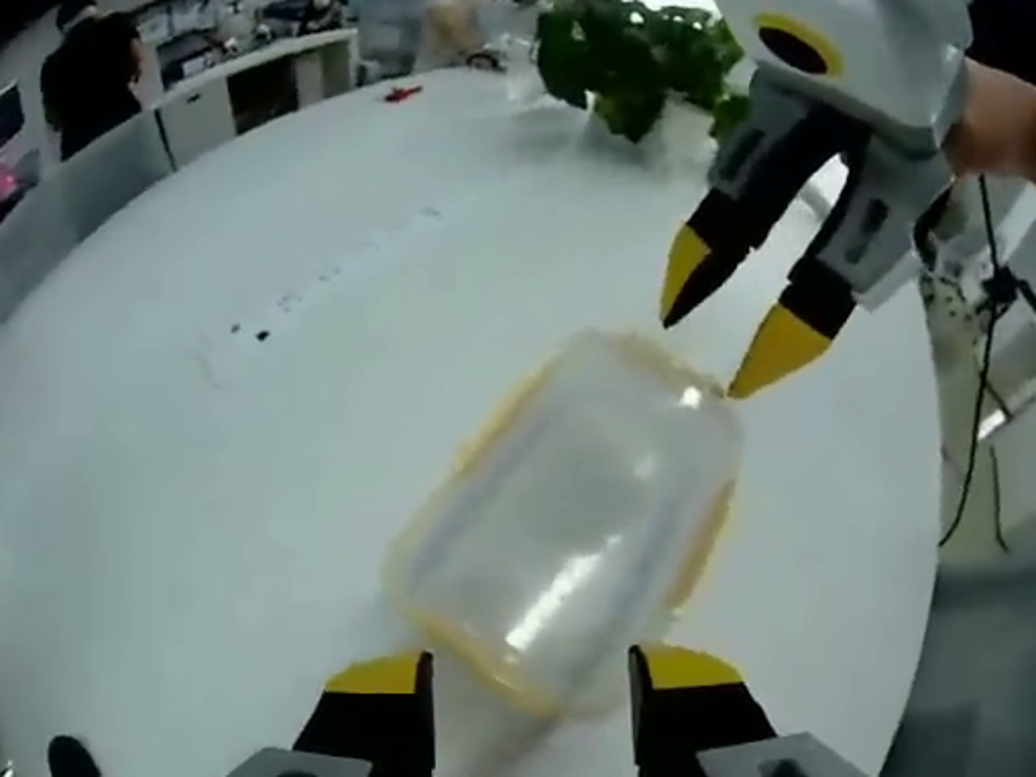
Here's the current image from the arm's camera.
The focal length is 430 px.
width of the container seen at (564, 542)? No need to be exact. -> 6 inches
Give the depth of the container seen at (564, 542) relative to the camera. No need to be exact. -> 10 inches
